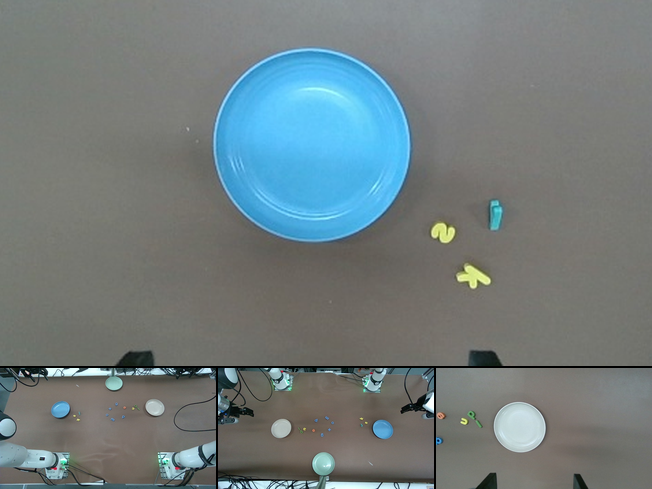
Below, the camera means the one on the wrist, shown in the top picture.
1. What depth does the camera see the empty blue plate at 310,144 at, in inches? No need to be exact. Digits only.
22
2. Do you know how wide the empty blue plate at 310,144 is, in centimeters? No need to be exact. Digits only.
20
